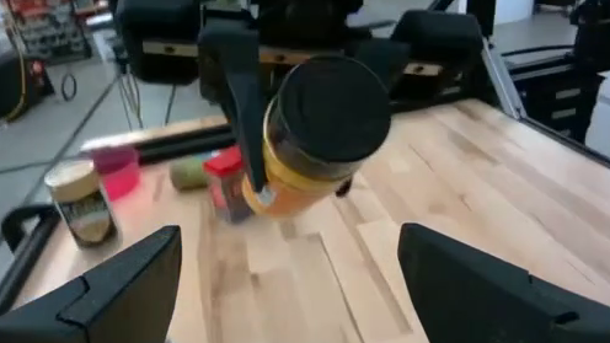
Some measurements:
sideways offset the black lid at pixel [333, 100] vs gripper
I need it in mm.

Right by 19 millimeters.

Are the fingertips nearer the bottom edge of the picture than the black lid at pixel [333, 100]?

Yes.

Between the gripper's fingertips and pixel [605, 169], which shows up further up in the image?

Pixel [605, 169].

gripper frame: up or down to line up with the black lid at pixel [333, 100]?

Up.

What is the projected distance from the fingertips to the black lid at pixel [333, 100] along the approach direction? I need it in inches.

2 inches.

